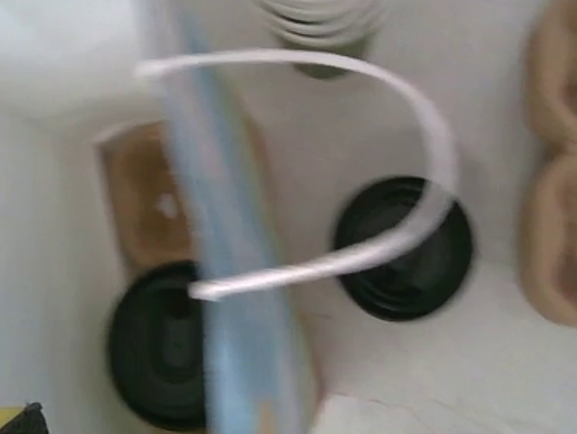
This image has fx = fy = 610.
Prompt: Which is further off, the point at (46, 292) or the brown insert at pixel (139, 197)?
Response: the brown insert at pixel (139, 197)

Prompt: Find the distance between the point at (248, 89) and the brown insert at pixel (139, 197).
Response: 11.7 cm

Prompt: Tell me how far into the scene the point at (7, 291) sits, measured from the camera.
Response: 29.1 cm

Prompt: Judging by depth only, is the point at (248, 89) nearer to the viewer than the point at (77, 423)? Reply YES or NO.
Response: NO

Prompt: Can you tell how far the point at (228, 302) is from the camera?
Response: 19.1 cm

